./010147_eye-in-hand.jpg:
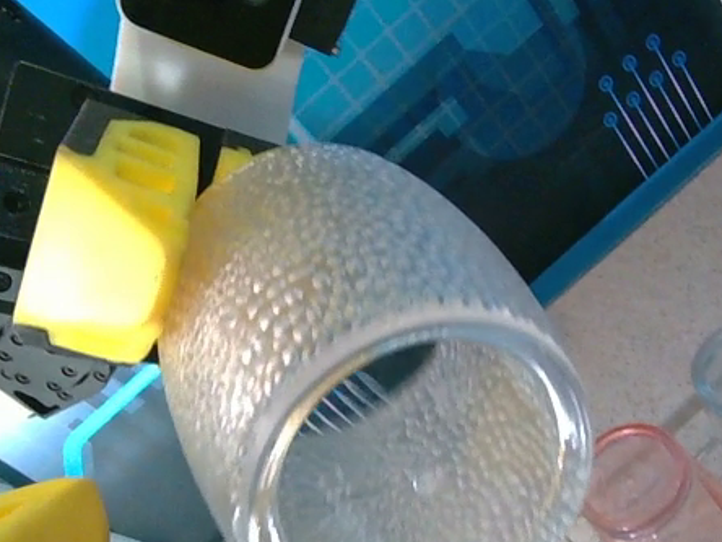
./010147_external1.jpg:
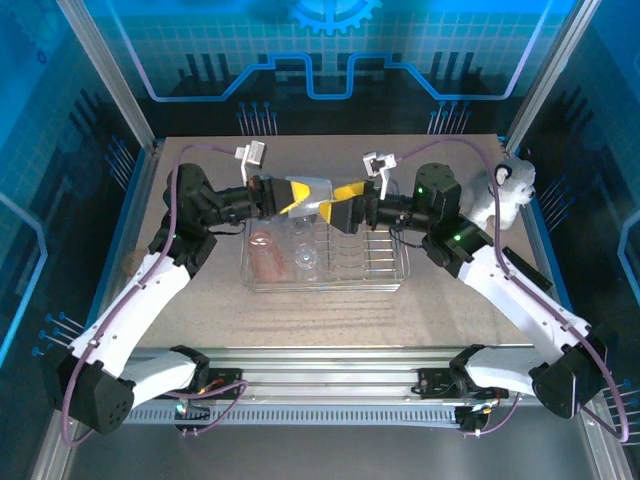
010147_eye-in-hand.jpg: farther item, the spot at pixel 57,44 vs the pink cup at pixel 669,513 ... the pink cup at pixel 669,513
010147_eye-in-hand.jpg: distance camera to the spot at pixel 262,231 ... 0.104 m
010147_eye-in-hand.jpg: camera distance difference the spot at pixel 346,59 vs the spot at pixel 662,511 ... 0.385 m
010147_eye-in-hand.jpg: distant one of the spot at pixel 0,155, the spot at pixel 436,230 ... the spot at pixel 0,155
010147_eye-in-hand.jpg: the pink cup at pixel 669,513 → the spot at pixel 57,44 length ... 0.320 m
